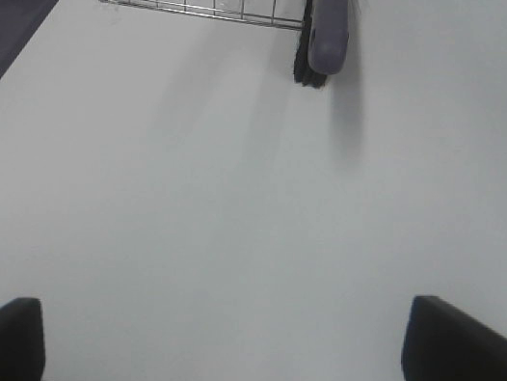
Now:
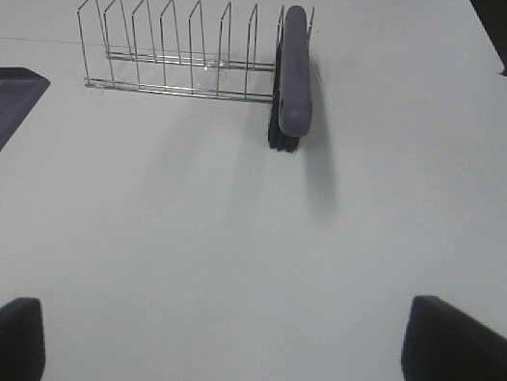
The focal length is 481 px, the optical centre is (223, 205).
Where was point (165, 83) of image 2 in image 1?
[185, 1]
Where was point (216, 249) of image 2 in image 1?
[229, 191]
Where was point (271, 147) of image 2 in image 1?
[296, 81]
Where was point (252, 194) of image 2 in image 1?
[271, 133]
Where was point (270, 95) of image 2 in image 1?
[300, 20]
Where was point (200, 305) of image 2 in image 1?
[210, 249]
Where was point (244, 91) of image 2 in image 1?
[271, 14]
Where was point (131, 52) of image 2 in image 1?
out of view
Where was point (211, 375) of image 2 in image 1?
[216, 322]
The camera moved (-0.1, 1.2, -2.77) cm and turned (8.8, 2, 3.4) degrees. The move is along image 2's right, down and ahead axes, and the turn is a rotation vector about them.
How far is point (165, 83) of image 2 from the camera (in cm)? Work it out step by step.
Same point in image 1: (185, 1)
Lens distortion: small
With the camera's turn undone = (185, 1) rotated by (-8.8, -2, -3.4) degrees = (161, 86)
Shift in x = 161 - 165 = -4 px, too small to triangulate
Depth by eye ~ 67.5 cm
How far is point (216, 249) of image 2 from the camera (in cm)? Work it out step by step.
Same point in image 1: (229, 191)
Lens distortion: small
With the camera's turn undone = (229, 191) rotated by (-8.8, -2, -3.4) degrees = (214, 265)
Shift in y = 265 - 249 = 16 px
Pixels from centre = 265 - 205 = 60 px
Depth = (focal length * move down - pixels from centre * move ahead) / shift = (481 * 1.2 - 60 * (-2.77)) / 16 = (577.2 - (-166.2)) / 16 = 743.4 / 16 = 46.5 cm
